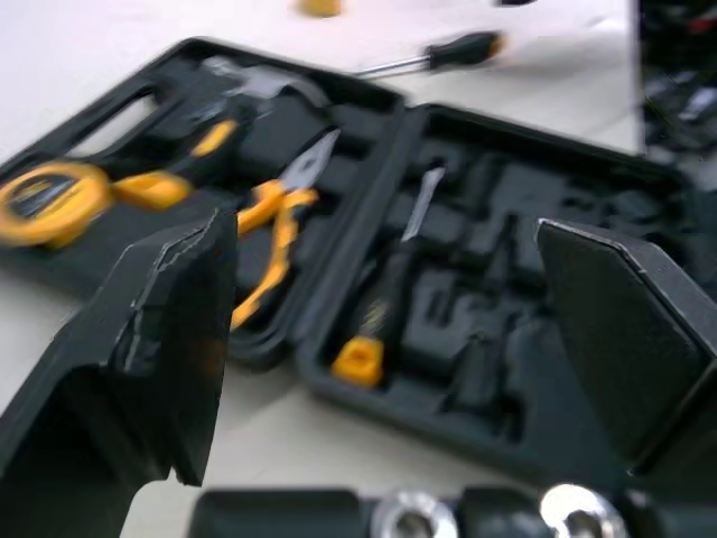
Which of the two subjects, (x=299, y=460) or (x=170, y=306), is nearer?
(x=170, y=306)

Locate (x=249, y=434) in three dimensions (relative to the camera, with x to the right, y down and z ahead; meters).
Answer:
(-0.049, 0.075, 0.200)

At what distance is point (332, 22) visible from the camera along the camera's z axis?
0.440 meters

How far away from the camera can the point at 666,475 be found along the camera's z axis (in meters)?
0.064

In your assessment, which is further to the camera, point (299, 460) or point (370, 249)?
point (370, 249)

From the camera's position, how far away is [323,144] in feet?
0.928

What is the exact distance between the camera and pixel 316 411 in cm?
20.6

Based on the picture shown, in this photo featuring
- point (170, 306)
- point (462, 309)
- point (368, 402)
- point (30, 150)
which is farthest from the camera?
point (30, 150)

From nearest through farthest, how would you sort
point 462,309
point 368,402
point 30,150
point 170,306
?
point 170,306 → point 368,402 → point 462,309 → point 30,150

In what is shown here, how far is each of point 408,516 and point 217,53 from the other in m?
0.370

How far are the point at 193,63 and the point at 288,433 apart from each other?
0.288m

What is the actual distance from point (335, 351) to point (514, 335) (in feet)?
0.290

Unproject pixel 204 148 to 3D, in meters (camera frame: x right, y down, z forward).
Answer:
(-0.090, -0.072, 0.262)

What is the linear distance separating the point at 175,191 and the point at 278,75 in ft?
0.443

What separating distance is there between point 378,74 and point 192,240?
1.162 ft

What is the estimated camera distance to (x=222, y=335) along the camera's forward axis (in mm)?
84

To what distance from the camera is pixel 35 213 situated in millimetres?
224

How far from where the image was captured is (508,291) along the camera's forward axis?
24.1cm

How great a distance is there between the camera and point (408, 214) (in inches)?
10.11

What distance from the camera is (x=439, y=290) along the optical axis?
0.753 feet

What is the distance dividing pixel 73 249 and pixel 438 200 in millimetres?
203

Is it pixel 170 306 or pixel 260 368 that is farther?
pixel 260 368

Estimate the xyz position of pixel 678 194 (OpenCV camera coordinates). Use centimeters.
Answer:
(21.2, -4.9, 28.7)
